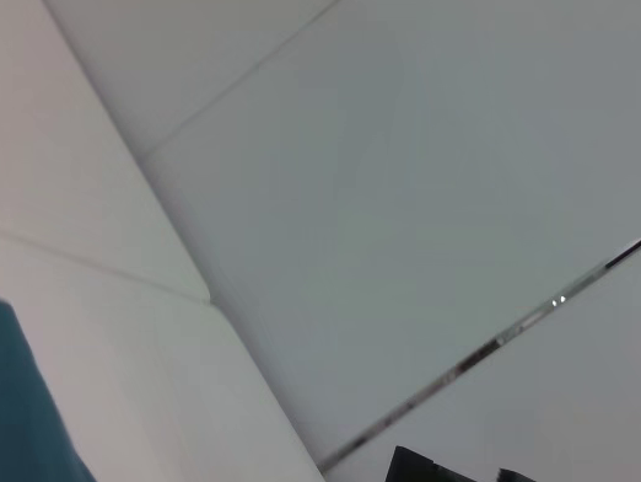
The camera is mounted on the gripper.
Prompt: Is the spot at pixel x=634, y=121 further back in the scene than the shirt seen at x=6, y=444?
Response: yes

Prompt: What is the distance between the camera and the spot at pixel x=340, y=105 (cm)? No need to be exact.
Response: The spot at pixel x=340, y=105 sits about 75 cm away.

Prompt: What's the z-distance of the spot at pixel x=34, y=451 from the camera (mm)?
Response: Looks like 331 mm.

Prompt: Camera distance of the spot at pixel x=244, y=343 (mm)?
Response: 730 mm, roughly.

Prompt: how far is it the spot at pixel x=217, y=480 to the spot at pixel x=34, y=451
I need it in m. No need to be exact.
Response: About 0.18 m.

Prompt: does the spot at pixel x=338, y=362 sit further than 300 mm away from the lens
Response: yes

